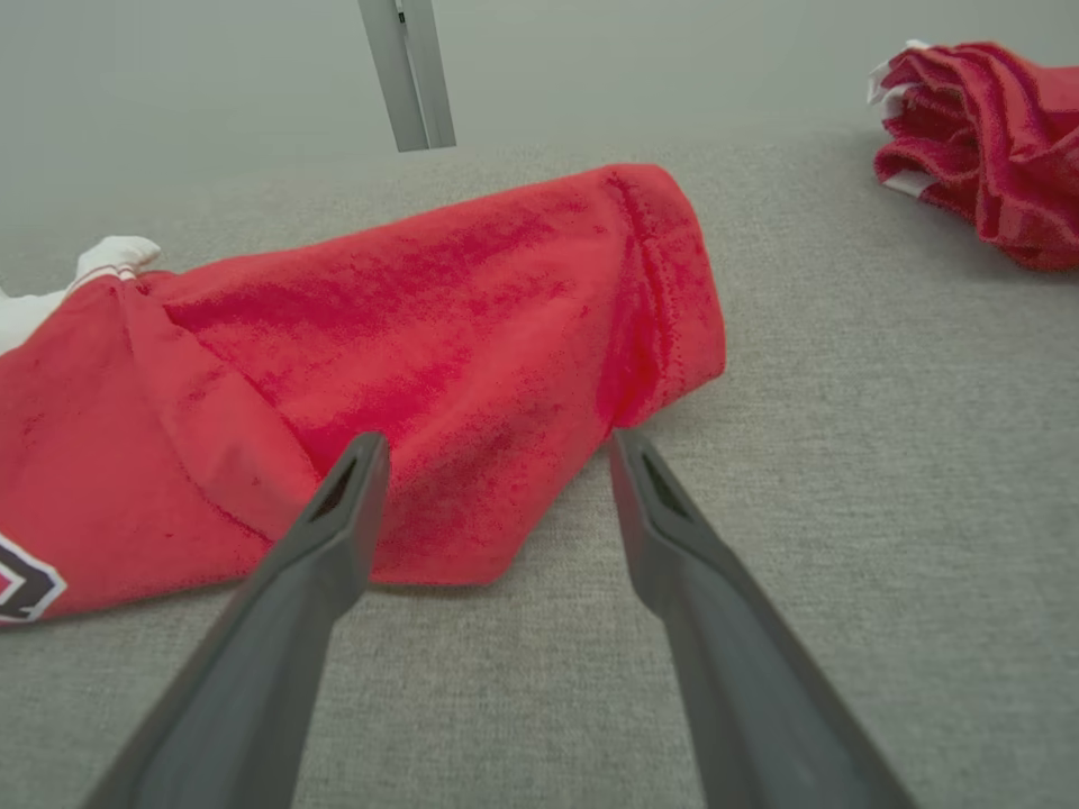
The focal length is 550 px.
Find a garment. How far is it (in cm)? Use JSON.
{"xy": [1046, 150], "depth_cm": 16.3}
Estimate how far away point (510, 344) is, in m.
0.150
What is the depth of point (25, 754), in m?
0.141
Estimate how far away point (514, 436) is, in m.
0.141
